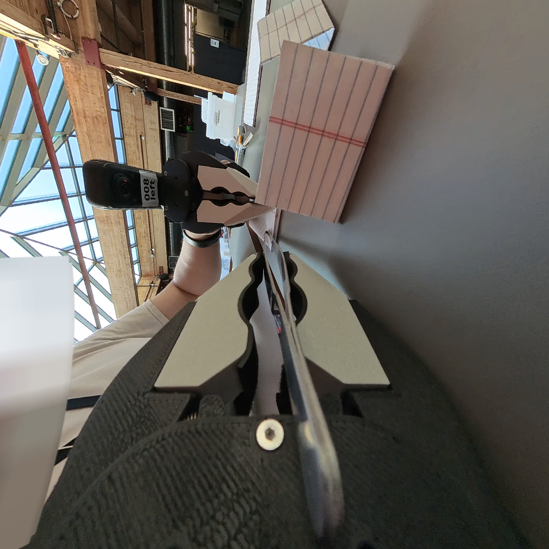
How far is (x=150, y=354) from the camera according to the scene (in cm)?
7.3

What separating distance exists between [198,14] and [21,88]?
3.768 m

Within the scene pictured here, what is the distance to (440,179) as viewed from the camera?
0.233 feet

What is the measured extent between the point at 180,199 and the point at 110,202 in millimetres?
71

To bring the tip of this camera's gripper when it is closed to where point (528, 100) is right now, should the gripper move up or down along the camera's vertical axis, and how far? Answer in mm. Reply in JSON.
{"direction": "up", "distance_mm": 26}

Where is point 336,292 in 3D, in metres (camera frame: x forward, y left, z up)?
(0.099, -0.027, -0.008)

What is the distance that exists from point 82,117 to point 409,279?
5.980 meters

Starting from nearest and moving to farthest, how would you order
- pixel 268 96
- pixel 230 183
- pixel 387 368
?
1. pixel 387 368
2. pixel 230 183
3. pixel 268 96

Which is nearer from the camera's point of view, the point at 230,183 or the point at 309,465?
the point at 309,465

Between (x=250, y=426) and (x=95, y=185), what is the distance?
25.8cm

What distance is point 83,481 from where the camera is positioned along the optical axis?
4.7cm

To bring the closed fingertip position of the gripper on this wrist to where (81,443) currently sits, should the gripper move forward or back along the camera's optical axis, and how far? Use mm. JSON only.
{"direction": "back", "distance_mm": 101}

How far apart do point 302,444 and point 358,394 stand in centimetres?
2.2

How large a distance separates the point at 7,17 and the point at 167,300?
422.3 cm

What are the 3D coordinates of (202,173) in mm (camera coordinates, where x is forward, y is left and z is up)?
(254, 79, 112)

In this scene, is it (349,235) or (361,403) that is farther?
(349,235)

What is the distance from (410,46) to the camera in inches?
3.29

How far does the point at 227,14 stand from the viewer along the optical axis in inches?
189.85

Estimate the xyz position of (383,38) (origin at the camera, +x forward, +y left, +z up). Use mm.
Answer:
(97, -46, 99)

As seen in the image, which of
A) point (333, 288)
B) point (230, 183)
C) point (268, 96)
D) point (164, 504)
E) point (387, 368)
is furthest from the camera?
point (268, 96)

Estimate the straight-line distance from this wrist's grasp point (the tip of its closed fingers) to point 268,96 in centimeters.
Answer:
24.5

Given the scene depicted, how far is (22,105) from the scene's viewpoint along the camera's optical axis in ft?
14.960

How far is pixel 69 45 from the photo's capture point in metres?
3.415

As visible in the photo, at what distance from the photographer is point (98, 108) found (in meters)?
4.074

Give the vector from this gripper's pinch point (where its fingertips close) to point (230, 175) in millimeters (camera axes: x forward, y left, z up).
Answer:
(83, 43, 88)

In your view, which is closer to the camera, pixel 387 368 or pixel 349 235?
pixel 387 368

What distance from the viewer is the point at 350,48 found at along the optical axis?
0.119 meters
